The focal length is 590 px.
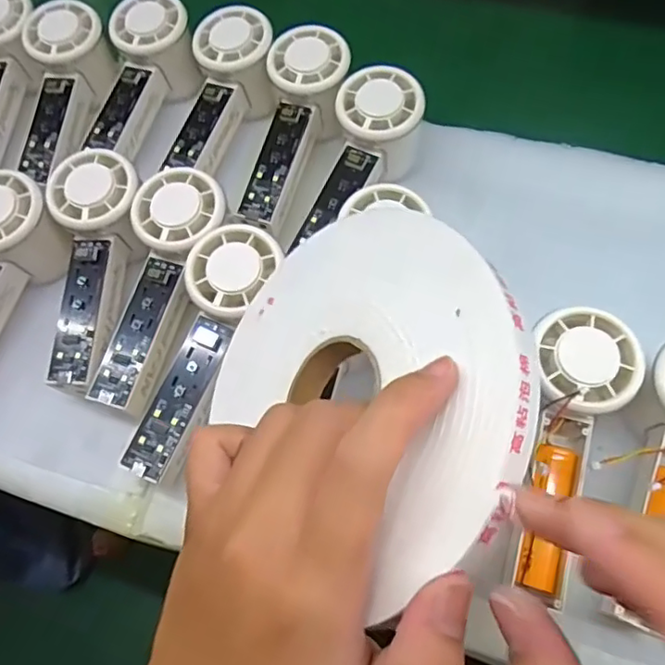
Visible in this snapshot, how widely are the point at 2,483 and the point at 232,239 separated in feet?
0.66

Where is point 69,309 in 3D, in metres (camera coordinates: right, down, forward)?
(-0.159, -0.014, 0.355)

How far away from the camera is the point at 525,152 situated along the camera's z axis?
1.419 ft

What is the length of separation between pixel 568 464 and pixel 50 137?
0.40 metres

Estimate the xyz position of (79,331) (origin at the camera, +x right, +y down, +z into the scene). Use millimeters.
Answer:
(-151, -1, 351)

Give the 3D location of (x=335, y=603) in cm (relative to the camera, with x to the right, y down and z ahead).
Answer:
(0.1, 7.3, 15.7)

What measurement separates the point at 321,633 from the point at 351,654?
0.041 ft

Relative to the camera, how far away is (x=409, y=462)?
7.06 inches

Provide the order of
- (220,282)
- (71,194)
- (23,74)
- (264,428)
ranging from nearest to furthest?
(264,428)
(220,282)
(71,194)
(23,74)

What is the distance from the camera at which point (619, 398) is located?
0.29 meters

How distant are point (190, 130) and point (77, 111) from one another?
0.318 feet

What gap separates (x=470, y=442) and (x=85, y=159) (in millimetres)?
317

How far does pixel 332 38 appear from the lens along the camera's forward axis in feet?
1.34

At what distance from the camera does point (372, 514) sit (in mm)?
161

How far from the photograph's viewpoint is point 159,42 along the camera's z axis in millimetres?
427

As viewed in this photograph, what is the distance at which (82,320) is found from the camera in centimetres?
35.3

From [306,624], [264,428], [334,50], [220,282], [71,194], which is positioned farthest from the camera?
[334,50]

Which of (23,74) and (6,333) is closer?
(6,333)

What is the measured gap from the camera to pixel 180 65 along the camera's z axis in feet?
1.50

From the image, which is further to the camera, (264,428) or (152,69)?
(152,69)

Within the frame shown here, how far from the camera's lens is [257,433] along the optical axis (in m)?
0.20

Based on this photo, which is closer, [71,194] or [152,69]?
[71,194]

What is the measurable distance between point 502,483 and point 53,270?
34.6cm
